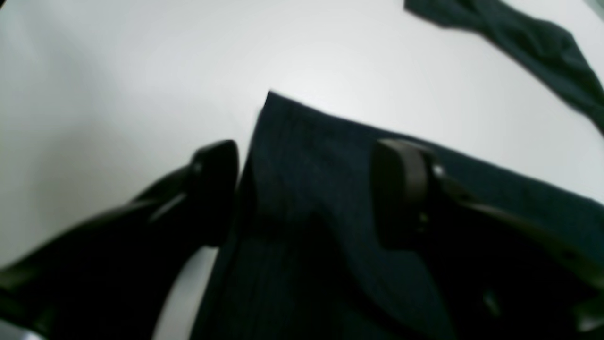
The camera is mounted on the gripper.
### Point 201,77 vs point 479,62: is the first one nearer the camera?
Yes

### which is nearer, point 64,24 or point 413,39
Point 64,24

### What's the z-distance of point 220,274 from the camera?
12.5 cm

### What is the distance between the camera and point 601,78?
26.8 cm

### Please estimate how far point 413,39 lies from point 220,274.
22.8 cm

